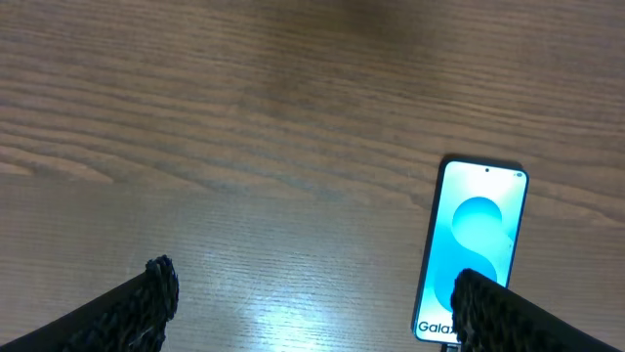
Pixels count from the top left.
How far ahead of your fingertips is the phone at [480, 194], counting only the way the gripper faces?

15.7 cm

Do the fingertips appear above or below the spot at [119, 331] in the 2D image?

Above

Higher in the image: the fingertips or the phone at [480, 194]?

The phone at [480, 194]

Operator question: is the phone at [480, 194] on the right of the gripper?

Yes

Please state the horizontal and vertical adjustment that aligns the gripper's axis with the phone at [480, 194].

13.7 cm right, 5.6 cm down

